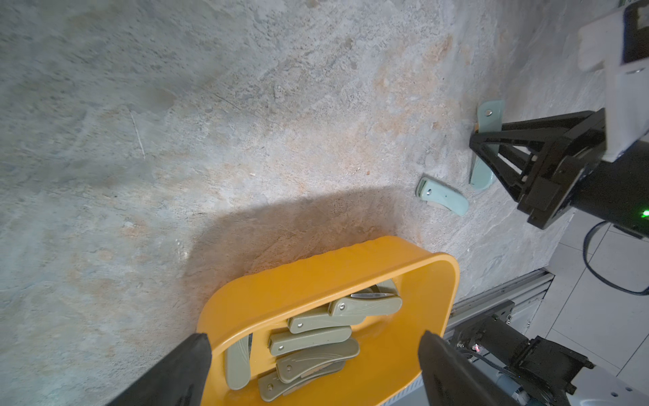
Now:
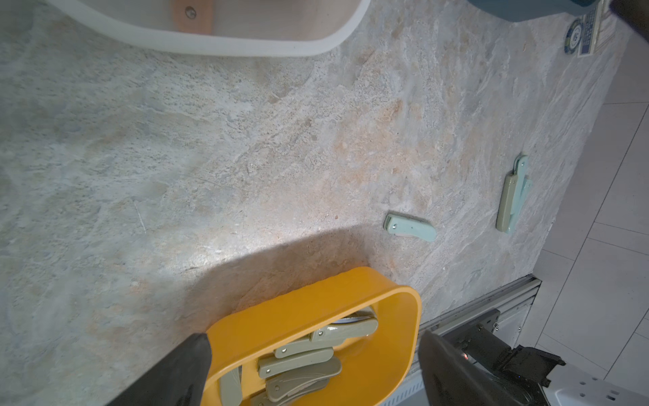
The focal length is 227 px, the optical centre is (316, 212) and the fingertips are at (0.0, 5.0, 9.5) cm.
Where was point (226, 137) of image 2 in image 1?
[251, 43]
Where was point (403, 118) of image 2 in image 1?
[450, 61]
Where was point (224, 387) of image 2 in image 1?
[230, 362]
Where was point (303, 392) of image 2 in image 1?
[317, 375]
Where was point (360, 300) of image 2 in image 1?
[390, 268]
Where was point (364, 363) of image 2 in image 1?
[382, 346]
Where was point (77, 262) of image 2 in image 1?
[53, 185]
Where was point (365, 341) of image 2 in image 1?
[385, 322]
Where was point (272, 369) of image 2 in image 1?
[285, 346]
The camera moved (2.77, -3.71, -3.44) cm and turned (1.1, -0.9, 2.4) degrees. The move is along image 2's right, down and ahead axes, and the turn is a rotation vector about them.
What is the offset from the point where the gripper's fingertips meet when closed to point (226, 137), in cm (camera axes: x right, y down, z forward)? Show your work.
Match in image 1: (251, 43)
Lens distortion: small
Corrected for the turn = (251, 43) rotated by (-1.1, 0.9, -2.4) degrees = (249, 53)
Parallax in y = 53 - 137 = -84 px
Pixels from centre = 53 - 212 = -159 px
Depth = (focal length * move down - pixels from centre * move ahead) / parallax = (227 * (-3.71) - (-159) * (-3.44)) / (-84) = (-842.17 - 546.96) / (-84) = -1389.13 / (-84) = 16.5 cm
Right of the camera: about -6.5 cm
Down from the camera: about -5.1 cm
Offset = (right, down, depth) - fingertips = (-6.5, -5.1, 16.5) - (0.0, 5.0, 9.5) = (-6.5, -10.1, 7.0) cm
Is that point where the fingertips would close? no
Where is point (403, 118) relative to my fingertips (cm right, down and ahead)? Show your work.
Match in image 1: (450, 61)
Lens distortion: small
Corrected for the turn = (450, 61) rotated by (-1.1, 0.9, -2.4) degrees = (447, 60)
Parallax in y = 60 - 118 = -58 px
Pixels from centre = 60 - 212 = -152 px
Depth = (focal length * move down - pixels from centre * move ahead) / parallax = (227 * (-3.71) - (-152) * (-3.44)) / (-58) = (-842.17 - 522.88) / (-58) = -1365.05 / (-58) = 23.5 cm
Right of the camera: about 9.0 cm
Down from the camera: about -9.1 cm
Offset = (right, down, depth) - fingertips = (9.0, -9.1, 23.5) - (0.0, 5.0, 9.5) = (9.0, -14.1, 14.0) cm
Is that point where the fingertips would close? no
